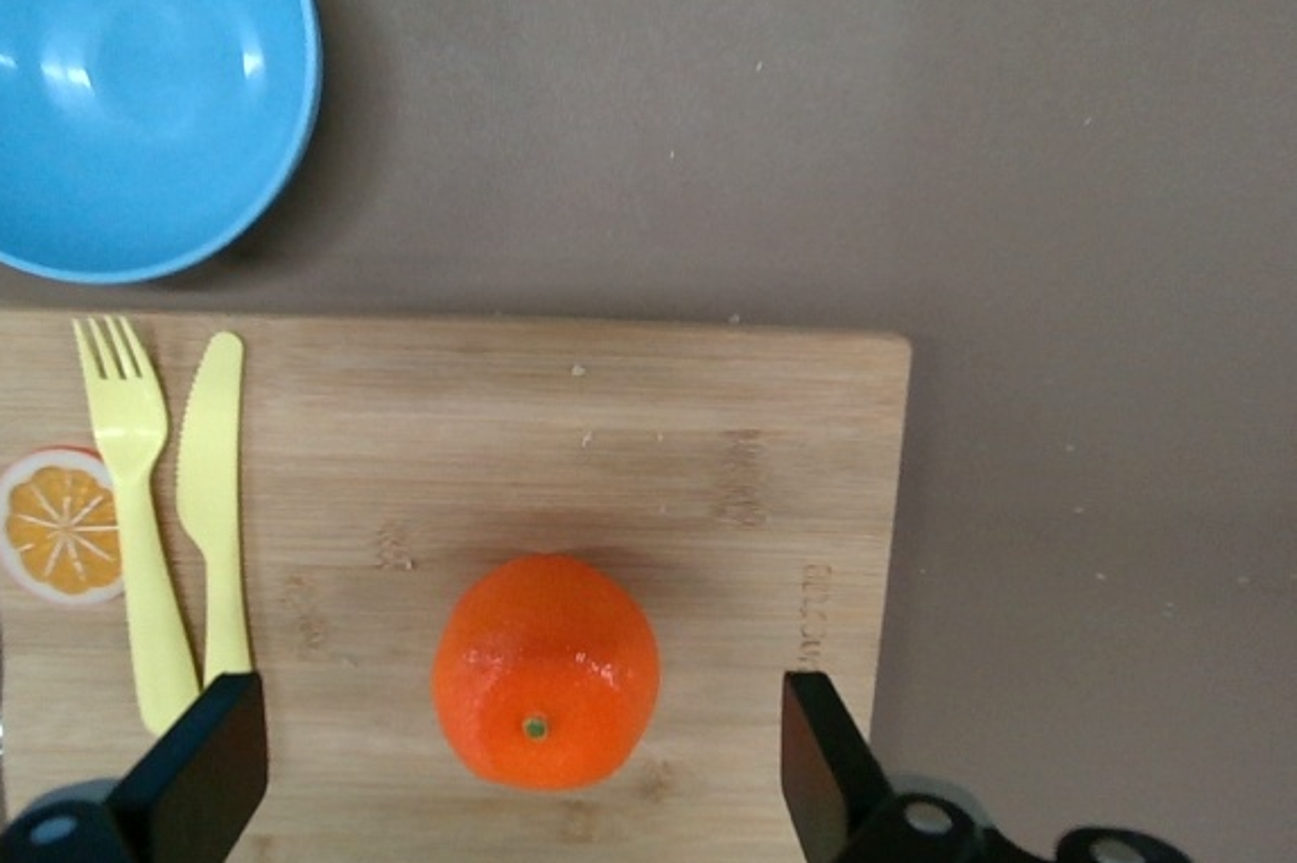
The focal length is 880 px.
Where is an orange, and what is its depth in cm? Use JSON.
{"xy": [545, 660], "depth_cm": 26.5}
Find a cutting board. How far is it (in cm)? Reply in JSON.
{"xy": [717, 464], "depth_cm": 30.9}
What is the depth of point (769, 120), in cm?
29.9
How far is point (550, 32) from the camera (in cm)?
29.3
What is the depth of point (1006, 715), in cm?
34.1
